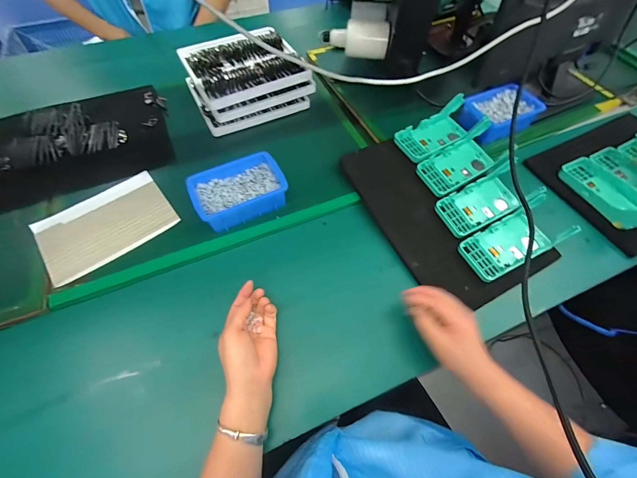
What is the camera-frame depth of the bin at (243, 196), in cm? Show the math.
Edges: (194, 208), (283, 173)
Physical span across the view ≈ 16.7 cm
Span in pixels = √((283 − 194)² + (208 − 173)²) = 96 px
Focal length ≈ 290 px
Distance = focal length × physical span ÷ span in pixels = 290 × 16.7 ÷ 96 = 50.4 cm
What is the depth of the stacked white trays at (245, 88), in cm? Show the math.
Edges: (197, 107), (310, 72)
Physical span across the view ≈ 26.2 cm
Span in pixels = √((310 − 197)² + (107 − 72)²) = 118 px
Distance = focal length × physical span ÷ span in pixels = 290 × 26.2 ÷ 118 = 64.4 cm
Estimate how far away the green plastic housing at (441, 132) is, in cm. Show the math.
Edges: (414, 163), (485, 119)
Physical span across the view ≈ 16.3 cm
Span in pixels = √((485 − 414)² + (163 − 119)²) = 84 px
Distance = focal length × physical span ÷ span in pixels = 290 × 16.3 ÷ 84 = 56.3 cm
